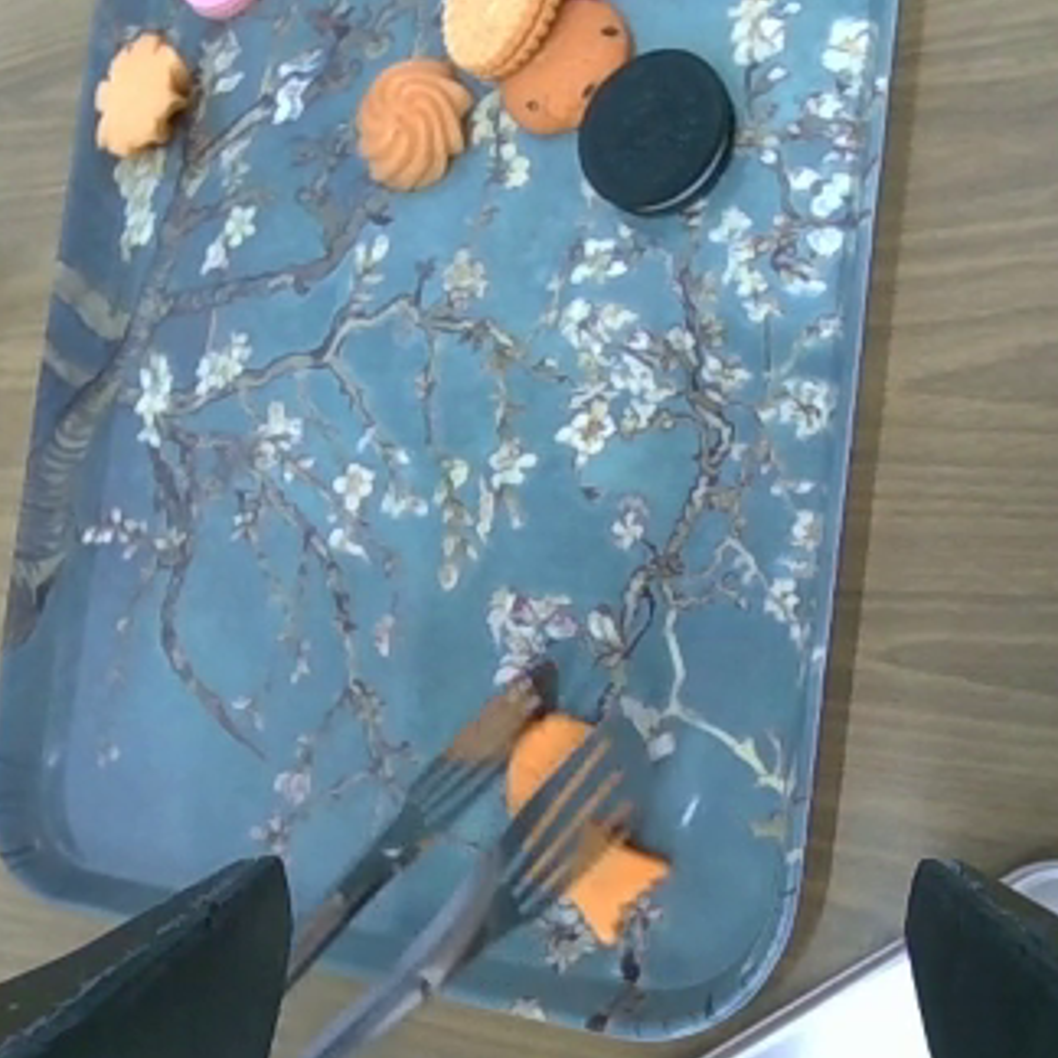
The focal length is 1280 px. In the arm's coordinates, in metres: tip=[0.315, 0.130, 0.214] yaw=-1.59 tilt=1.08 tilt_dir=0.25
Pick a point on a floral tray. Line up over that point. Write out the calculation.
Floral tray: at (377, 448)
Going straight down, the gripper lands at: (947, 858)
Gap right in the picture ≈ -0.174 m
Gap up in the picture ≈ 0.132 m
Picture right, in the arm's axes = (cos(yaw), sin(yaw)) = (cos(-1.59), sin(-1.59)) = (-0.019, -1.000)
Picture up, in the arm's axes = (-sin(yaw), cos(yaw)) = (1.000, -0.019)
Move = gap right × picture right + gap up × picture up = -0.174 × (-0.019, -1.000) + 0.132 × (1.000, -0.019) = (0.135, 0.171) m
New position = tip + move = (0.315, 0.130) + (0.135, 0.171) = (0.450, 0.301) m
Distance to move = √(0.135² + 0.171²) = 0.218 m
Already lined up (within 0.02 m)? 0.218 ≥ 0.02, so no
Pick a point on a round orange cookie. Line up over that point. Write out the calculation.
Round orange cookie: at (589, 44)
Going straight down, the gripper lands at: (947, 858)
Gap right in the picture ≈ -0.092 m
Gap up in the picture ≈ 0.242 m
Picture right, in the arm's axes = (cos(yaw), sin(yaw)) = (cos(-1.59), sin(-1.59)) = (-0.019, -1.000)
Picture up, in the arm's axes = (-sin(yaw), cos(yaw)) = (1.000, -0.019)
Move = gap right × picture right + gap up × picture up = -0.092 × (-0.019, -1.000) + 0.242 × (1.000, -0.019) = (0.244, 0.087) m
New position = tip + move = (0.315, 0.130) + (0.244, 0.087) = (0.559, 0.217) m
Distance to move = √(0.244² + 0.087²) = 0.259 m
Already lined up (within 0.02 m)? 0.259 ≥ 0.02, so no
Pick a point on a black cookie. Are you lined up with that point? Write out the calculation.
Black cookie: at (661, 122)
Going straight down, the gripper lands at: (947, 858)
Gap right in the picture ≈ -0.068 m
Gap up in the picture ≈ 0.210 m
Picture right, in the arm's axes = (cos(yaw), sin(yaw)) = (cos(-1.59), sin(-1.59)) = (-0.019, -1.000)
Picture up, in the arm's axes = (-sin(yaw), cos(yaw)) = (1.000, -0.019)
Move = gap right × picture right + gap up × picture up = -0.068 × (-0.019, -1.000) + 0.210 × (1.000, -0.019) = (0.211, 0.064) m
New position = tip + move = (0.315, 0.130) + (0.211, 0.064) = (0.526, 0.194) m
Distance to move = √(0.211² + 0.064²) = 0.220 m
Lined up (within 0.02 m)? 0.220 ≥ 0.02, so no
